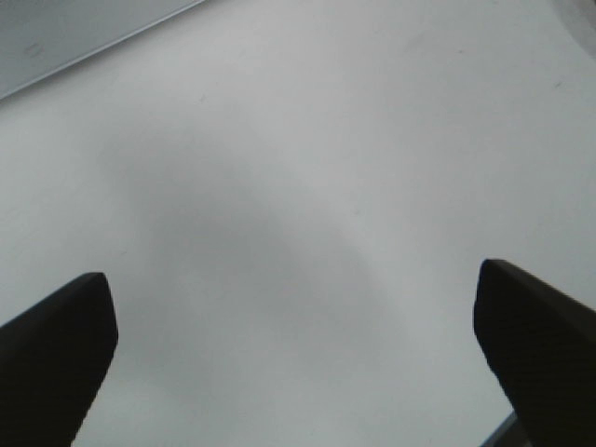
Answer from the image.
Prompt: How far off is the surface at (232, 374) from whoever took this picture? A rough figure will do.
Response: around 0.24 meters

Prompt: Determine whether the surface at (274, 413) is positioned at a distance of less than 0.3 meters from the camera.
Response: yep

